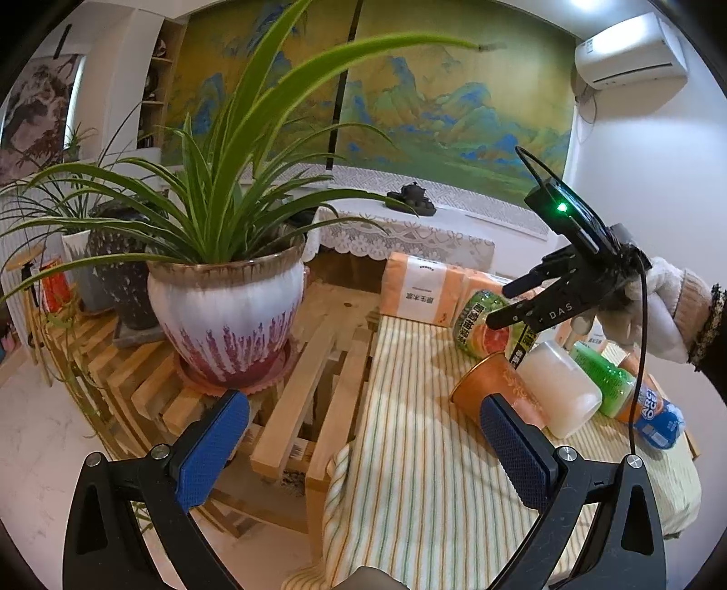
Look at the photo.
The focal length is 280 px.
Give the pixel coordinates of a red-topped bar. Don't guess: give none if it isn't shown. none
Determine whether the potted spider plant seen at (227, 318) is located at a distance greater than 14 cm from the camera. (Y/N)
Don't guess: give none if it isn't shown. Y
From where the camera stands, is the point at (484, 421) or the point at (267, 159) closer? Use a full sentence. Between the point at (484, 421) and the point at (267, 159), the one more in the foreground is the point at (484, 421).
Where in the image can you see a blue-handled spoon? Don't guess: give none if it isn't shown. none
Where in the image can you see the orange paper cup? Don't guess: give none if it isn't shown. (493, 386)
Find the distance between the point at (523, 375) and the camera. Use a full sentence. The point at (523, 375) appears at a camera distance of 27.0 cm.
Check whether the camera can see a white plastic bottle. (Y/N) Y
